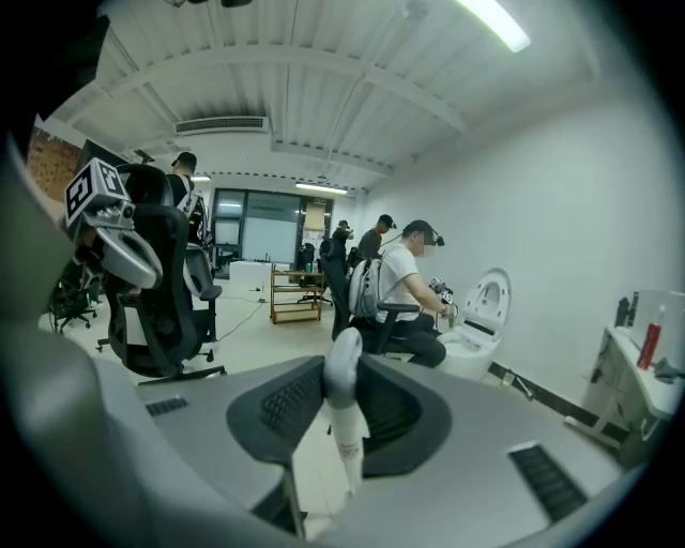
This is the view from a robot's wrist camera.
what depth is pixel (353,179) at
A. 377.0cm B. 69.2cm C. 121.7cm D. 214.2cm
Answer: A.
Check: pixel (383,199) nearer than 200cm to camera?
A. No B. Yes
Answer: A.
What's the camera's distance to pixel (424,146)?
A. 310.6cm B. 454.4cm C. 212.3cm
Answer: C.
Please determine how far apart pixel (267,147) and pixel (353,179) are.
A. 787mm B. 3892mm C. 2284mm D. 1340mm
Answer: C.
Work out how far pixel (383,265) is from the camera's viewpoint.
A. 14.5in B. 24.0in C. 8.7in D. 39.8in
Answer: D.
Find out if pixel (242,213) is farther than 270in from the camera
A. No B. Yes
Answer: A.
